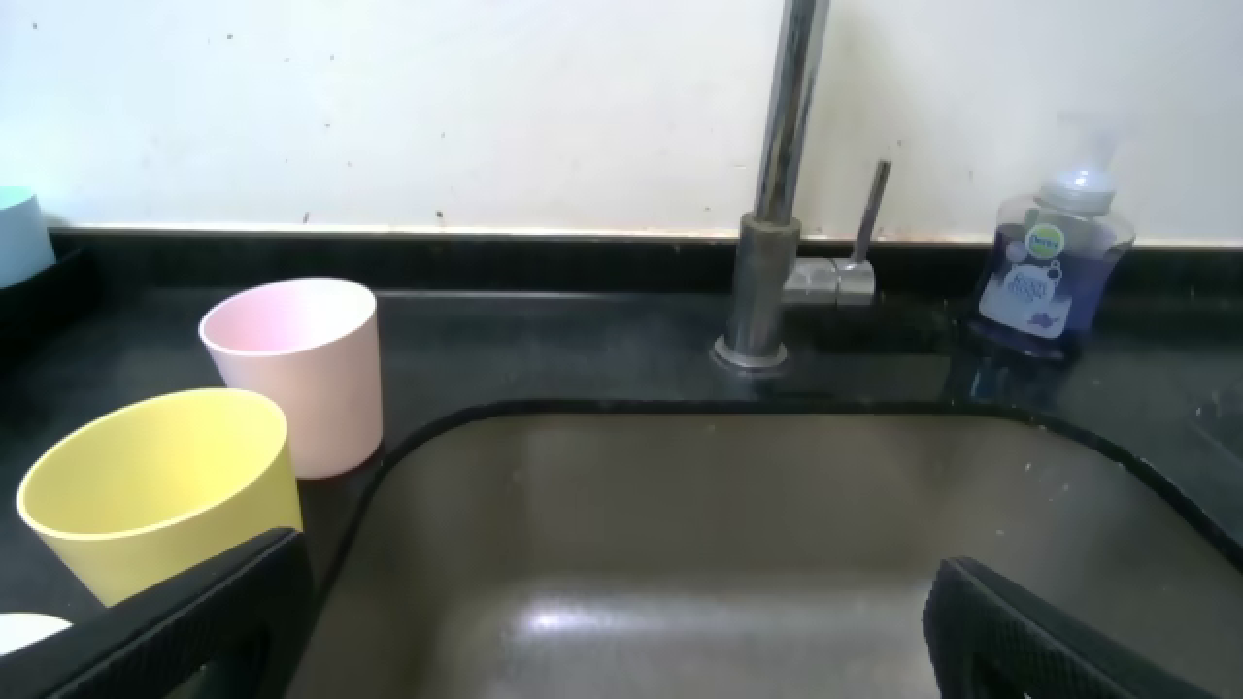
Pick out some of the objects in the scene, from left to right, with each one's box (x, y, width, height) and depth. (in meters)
yellow cup: [17, 388, 284, 218], 0.237 m
pink cup: [200, 278, 183, 200], 0.328 m
sink basin: [291, 414, 952, 285], 0.442 m
metal faucet: [715, 0, 175, 369], 0.399 m
soap dispenser bottle: [967, 116, 167, 243], 0.428 m
white object: [1039, 115, 80, 101], 0.411 m

